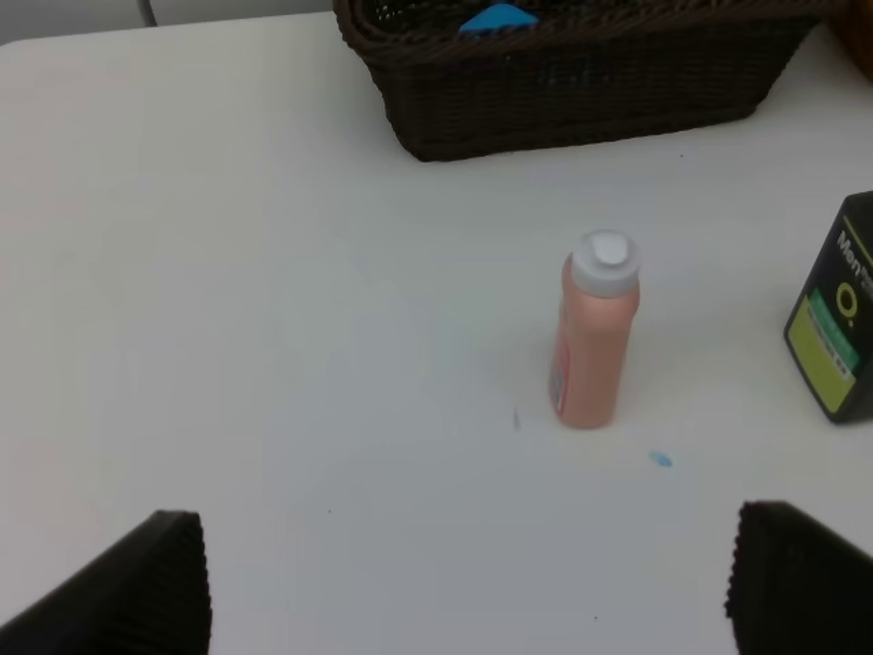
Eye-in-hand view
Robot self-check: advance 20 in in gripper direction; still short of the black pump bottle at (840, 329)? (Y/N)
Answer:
N
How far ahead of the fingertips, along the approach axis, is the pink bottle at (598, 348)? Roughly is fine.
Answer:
~9 in
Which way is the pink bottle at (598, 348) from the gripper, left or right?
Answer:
Right
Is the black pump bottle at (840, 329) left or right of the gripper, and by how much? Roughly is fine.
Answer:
Right: 7 in
